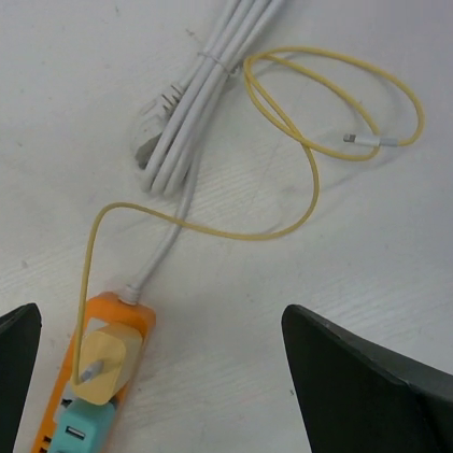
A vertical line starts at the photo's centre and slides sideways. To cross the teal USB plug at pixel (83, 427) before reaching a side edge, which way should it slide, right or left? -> left
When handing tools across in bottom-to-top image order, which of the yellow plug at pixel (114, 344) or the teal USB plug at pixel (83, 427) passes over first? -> the teal USB plug
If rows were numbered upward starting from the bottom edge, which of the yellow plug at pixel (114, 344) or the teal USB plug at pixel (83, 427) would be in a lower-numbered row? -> the teal USB plug
